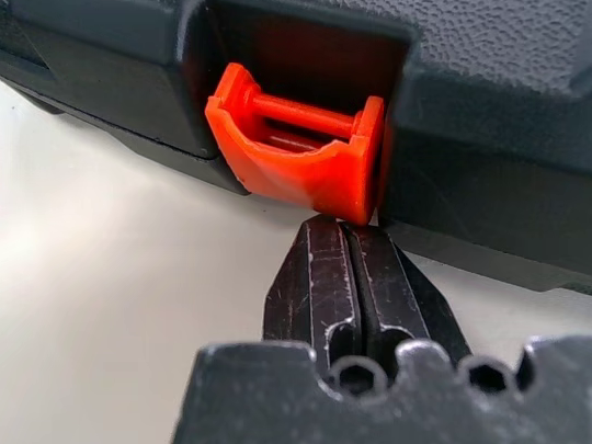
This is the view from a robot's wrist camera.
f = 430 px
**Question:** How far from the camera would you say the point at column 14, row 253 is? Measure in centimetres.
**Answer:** It's 12.9 centimetres away.

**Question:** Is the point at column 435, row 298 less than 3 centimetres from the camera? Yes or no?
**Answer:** no

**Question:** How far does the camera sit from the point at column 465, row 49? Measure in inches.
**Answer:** I'd estimate 2.1 inches.

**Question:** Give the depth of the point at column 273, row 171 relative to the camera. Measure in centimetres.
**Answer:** About 6.9 centimetres from the camera.

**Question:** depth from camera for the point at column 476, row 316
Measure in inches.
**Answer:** Estimated at 3.8 inches.

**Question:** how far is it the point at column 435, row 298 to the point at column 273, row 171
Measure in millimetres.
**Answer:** I'd say 32 millimetres.

